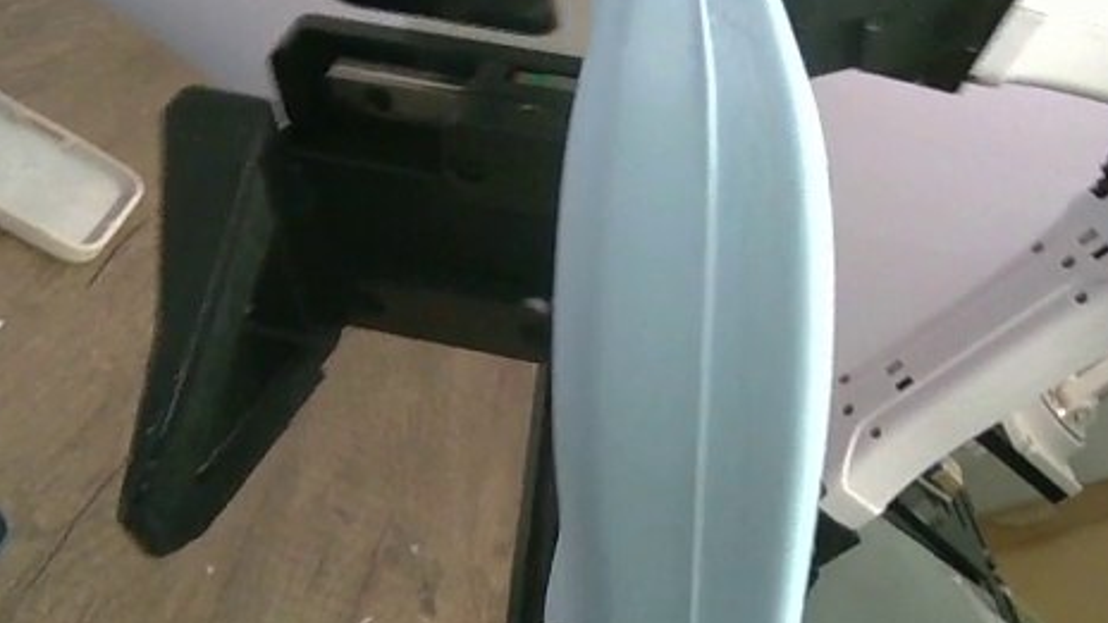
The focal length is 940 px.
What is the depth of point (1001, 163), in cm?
74.5
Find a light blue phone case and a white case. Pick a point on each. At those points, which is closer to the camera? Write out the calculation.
Light blue phone case: pixel (696, 356), depth ≈ 5.8 cm
White case: pixel (3, 170), depth ≈ 43.6 cm
Comparison: 5.8 < 43.6
Answer: light blue phone case
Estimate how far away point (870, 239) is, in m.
0.780
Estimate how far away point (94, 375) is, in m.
0.403
